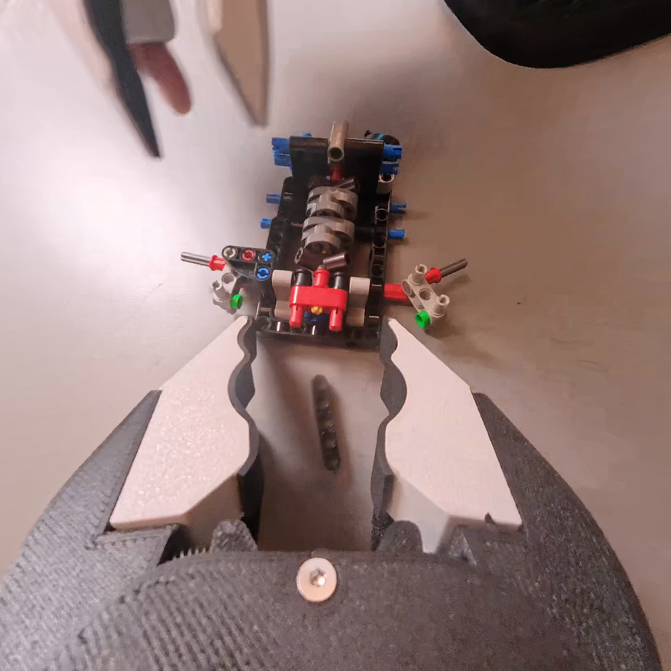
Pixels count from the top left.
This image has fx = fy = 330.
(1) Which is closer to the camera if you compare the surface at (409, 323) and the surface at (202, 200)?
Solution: surface at (409, 323)
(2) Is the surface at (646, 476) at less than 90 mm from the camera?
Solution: no
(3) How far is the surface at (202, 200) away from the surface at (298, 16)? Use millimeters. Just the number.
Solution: 157
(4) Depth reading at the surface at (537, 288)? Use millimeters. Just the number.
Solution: 165
